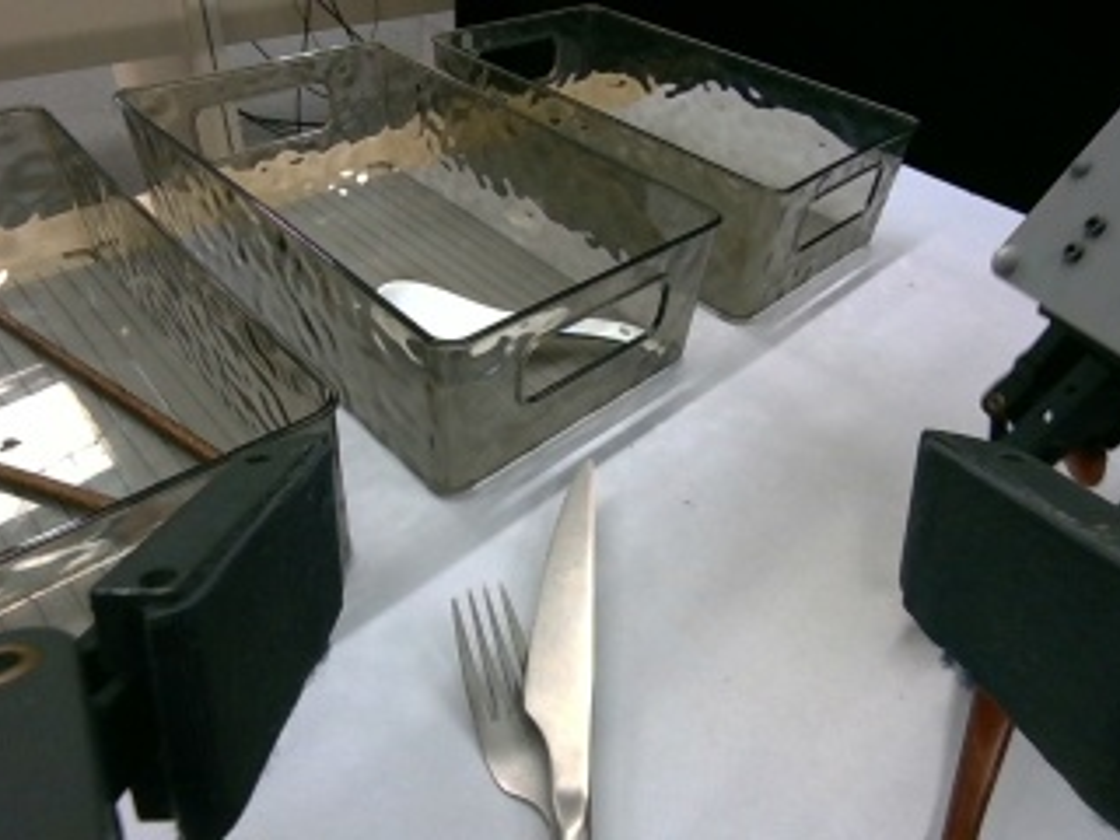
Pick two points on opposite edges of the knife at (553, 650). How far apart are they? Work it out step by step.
Actual span ≈ 2.0 cm
Edges: (530, 650), (593, 650)
Span in pixels = 593 − 530 = 63 px
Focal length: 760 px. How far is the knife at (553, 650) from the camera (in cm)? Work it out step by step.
Depth = focal length × actual span / span in pixels = 760 × 2.0 / 63 = 24.1 cm
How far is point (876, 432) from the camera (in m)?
0.348
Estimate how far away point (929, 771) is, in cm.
23.4
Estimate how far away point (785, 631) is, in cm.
26.6
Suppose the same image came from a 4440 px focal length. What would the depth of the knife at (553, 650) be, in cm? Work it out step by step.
Depth = focal length × actual span / span in pixels = 4440 × 2.0 / 63 = 141.0 cm
